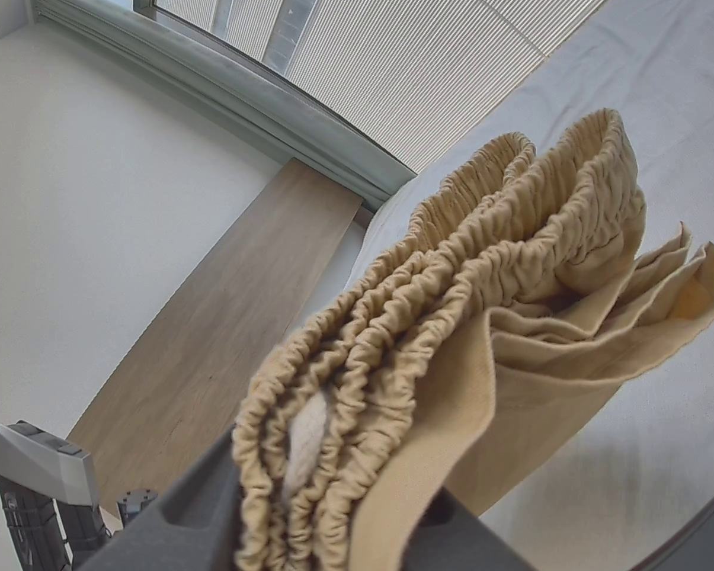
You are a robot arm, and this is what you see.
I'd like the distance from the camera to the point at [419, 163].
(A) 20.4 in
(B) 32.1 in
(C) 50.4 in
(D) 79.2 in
C
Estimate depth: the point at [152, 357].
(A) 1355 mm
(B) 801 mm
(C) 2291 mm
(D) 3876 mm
B
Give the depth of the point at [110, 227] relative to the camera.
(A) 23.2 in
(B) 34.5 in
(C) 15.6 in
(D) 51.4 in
B
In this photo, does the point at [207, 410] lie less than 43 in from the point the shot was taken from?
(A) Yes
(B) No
A
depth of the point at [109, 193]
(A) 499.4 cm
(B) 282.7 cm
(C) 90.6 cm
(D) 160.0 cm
C
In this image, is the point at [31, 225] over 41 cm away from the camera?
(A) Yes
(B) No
A
